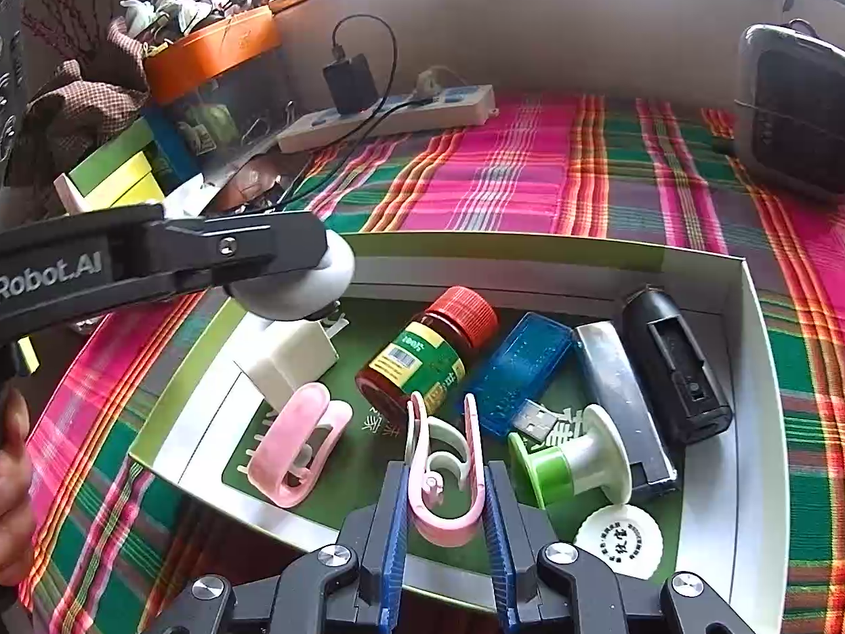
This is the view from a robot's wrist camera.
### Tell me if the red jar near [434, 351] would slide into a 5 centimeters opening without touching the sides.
yes

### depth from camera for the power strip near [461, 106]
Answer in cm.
Its depth is about 34.3 centimeters.

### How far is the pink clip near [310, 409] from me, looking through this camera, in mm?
The pink clip near [310, 409] sits about 149 millimeters away.

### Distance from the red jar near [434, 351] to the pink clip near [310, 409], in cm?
Somewhere around 5.1 centimeters.

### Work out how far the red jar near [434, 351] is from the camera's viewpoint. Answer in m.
0.151 meters from the camera.

